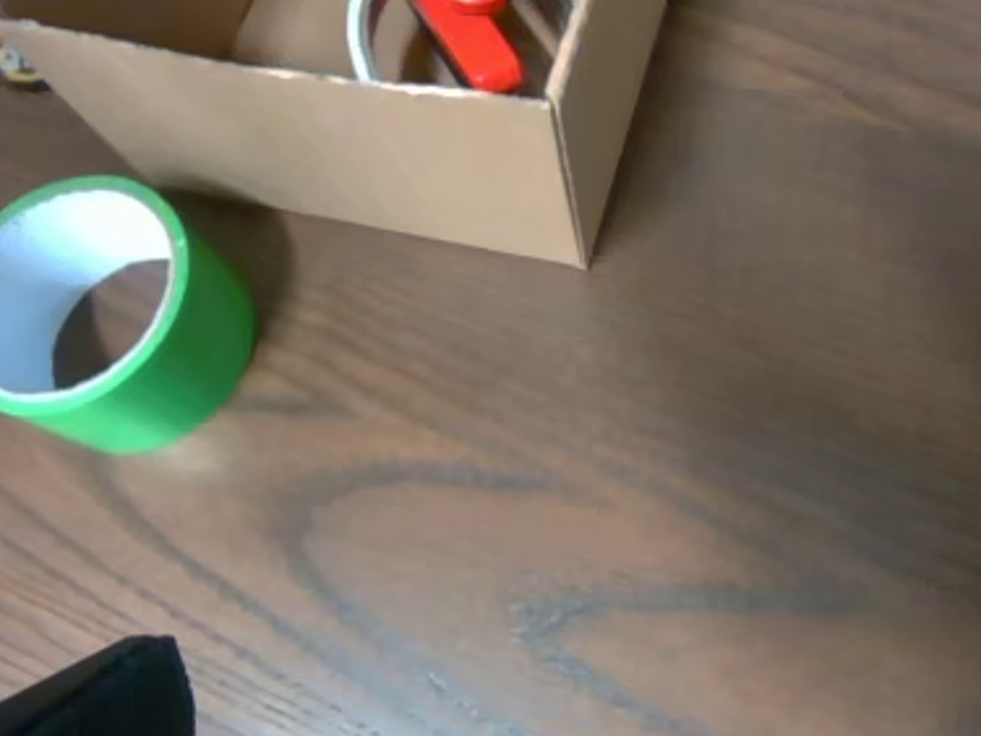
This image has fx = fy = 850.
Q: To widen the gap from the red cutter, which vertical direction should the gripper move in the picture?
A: down
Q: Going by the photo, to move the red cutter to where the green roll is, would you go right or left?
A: left
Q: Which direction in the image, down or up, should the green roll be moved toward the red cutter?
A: up
